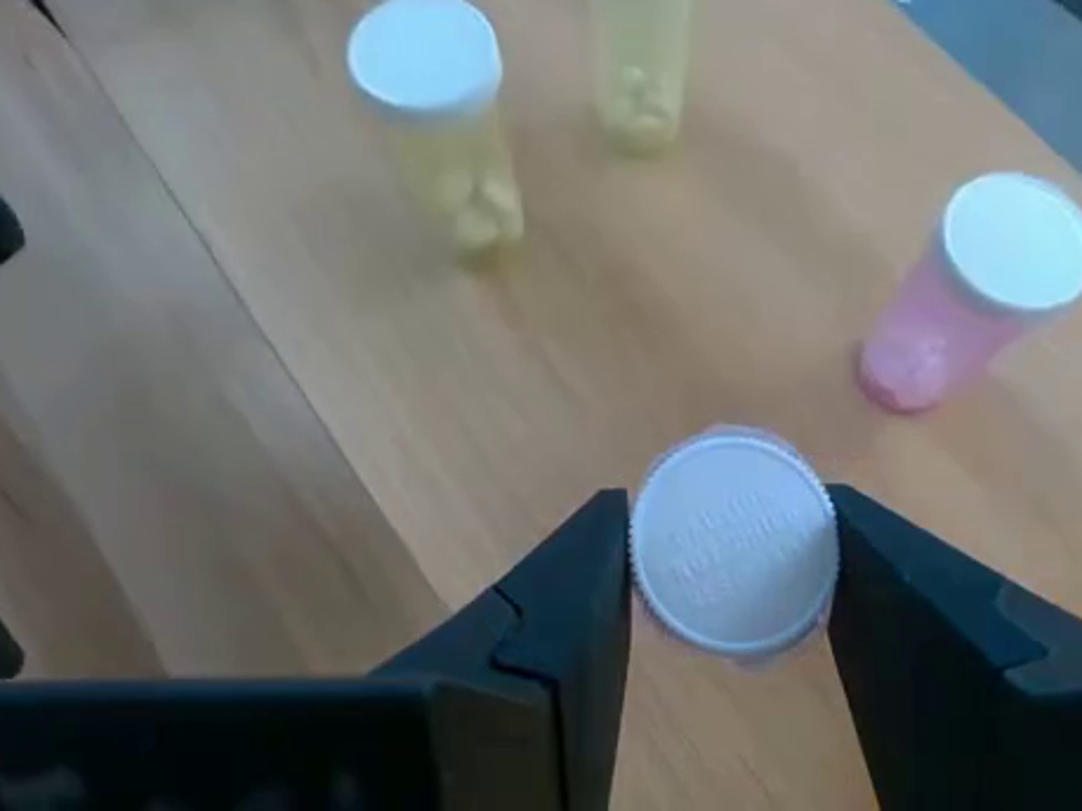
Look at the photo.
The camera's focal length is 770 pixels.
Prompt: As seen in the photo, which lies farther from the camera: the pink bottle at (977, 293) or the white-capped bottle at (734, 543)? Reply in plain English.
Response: I'd go with the pink bottle.

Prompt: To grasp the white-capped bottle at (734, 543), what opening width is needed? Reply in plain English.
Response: 2.5 cm, roughly.

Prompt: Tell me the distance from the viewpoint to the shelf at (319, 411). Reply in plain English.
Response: Depth: 17.4 cm.

